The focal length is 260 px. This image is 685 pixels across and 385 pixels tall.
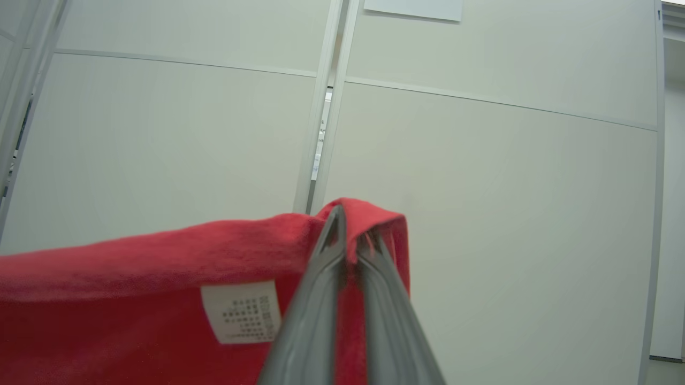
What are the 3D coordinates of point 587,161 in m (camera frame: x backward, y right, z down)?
(-0.762, 0.724, -0.094)

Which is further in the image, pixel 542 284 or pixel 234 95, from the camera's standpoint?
pixel 234 95

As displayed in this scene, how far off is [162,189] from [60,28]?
755 millimetres

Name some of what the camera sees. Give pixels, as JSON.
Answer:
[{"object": "white label", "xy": [242, 312]}]

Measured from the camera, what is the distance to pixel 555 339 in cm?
70.0

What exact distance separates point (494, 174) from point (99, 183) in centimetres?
121.1

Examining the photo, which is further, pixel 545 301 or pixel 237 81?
pixel 237 81

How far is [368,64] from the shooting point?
2.742 ft

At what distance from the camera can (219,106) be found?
0.827 meters

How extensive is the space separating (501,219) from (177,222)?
3.126 ft

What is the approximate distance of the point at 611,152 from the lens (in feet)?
2.499

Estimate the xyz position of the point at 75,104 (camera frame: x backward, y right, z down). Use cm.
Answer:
(-83.8, -89.2, -29.7)

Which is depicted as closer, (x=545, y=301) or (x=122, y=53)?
(x=545, y=301)

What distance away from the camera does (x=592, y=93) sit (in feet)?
2.570

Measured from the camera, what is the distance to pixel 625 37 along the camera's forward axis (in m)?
0.796

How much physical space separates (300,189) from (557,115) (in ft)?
2.654

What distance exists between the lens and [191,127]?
2.692 feet

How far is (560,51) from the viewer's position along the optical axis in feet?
2.639
